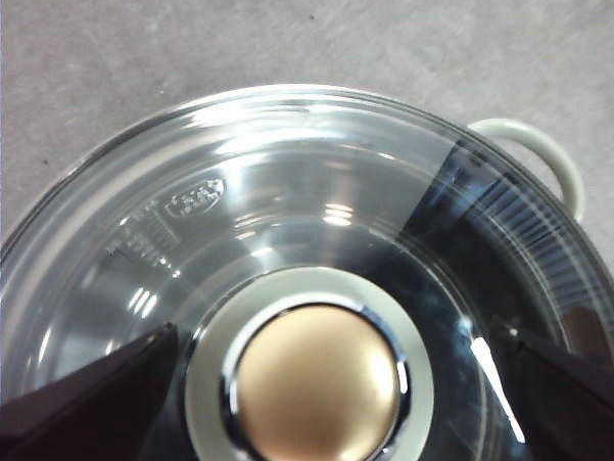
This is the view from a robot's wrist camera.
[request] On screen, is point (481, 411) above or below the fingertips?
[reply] In the picture, point (481, 411) is below the fingertips.
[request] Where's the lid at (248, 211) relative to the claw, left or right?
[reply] I'd say left.
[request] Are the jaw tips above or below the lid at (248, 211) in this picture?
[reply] In the picture, the jaw tips are below the lid at (248, 211).
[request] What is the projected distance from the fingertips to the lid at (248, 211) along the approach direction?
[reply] 0.100 m or so.
